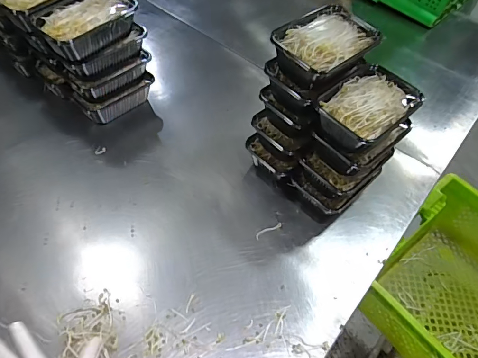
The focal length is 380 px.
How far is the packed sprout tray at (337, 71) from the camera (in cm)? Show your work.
Endpoints: (285, 75), (355, 16)
Physical size ≈ 15.8 cm
Size in the image = √((355 - 285)² + (75 - 16)²) = 92 px
Depth = focal length · physical size / size in the image = 380 · 15.8 / 92 = 65.3 cm
